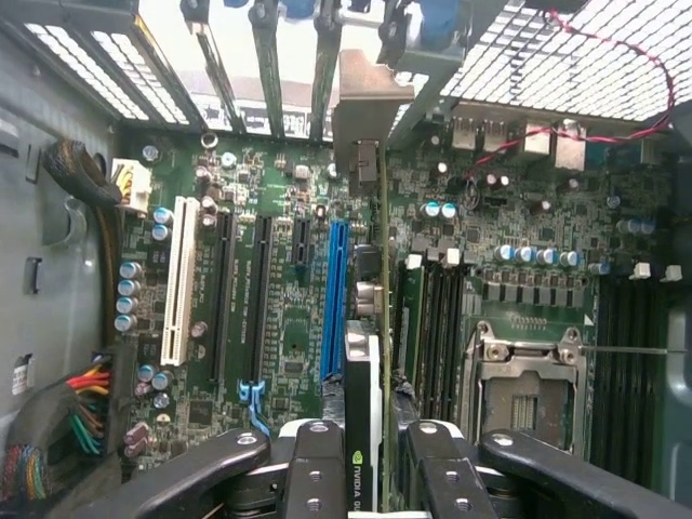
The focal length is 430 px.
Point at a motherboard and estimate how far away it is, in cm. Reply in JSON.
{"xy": [251, 245], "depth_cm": 23.4}
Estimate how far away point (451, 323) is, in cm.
24.0
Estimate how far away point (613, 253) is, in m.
0.255
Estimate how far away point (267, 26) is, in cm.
13.0
